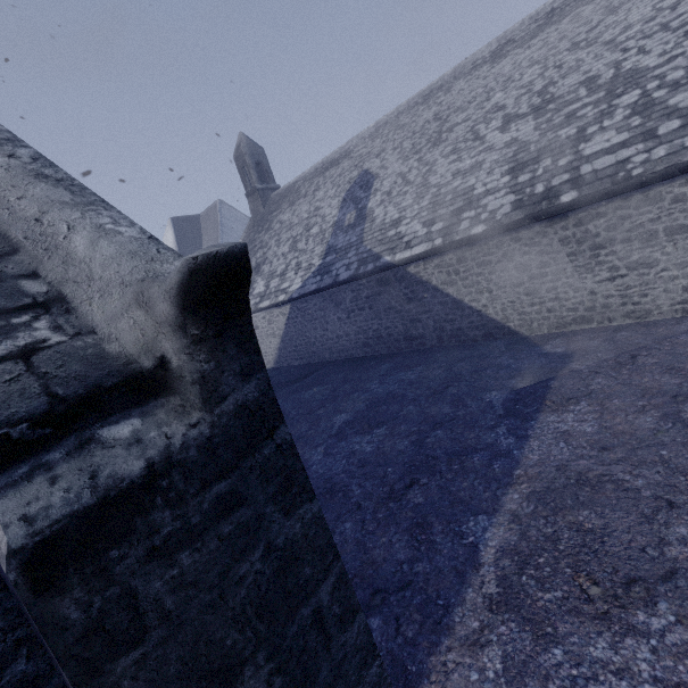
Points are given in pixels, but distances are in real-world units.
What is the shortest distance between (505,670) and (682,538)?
74.4 inches

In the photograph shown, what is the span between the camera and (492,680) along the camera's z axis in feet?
8.38

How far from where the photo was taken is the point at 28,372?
1.60 m

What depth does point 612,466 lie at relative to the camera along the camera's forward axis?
4.06m

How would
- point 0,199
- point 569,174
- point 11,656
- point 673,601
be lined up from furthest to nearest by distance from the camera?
point 569,174 → point 673,601 → point 0,199 → point 11,656

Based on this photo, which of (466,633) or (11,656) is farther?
(466,633)

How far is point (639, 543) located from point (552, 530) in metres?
0.68

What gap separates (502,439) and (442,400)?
80.1 inches

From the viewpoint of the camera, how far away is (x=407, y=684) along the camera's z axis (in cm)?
272

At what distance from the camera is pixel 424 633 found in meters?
3.03

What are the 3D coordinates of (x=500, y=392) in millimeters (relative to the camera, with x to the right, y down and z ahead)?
(2941, 908, 6765)

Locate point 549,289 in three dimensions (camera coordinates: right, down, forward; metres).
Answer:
(4.95, -1.32, 8.65)

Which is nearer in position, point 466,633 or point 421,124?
point 466,633

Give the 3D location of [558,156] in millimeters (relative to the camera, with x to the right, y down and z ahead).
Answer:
(5039, -4398, 8402)

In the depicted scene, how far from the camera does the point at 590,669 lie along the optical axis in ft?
7.95

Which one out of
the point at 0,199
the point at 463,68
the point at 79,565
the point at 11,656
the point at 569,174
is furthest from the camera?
the point at 463,68

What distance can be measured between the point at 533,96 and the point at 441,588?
12.3m

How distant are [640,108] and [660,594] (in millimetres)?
9185

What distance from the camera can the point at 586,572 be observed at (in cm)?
304

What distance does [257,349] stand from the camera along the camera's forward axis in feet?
6.59

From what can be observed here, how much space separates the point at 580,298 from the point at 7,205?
9.67m

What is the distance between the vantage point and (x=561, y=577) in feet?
10.1

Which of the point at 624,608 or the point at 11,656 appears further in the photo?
the point at 624,608
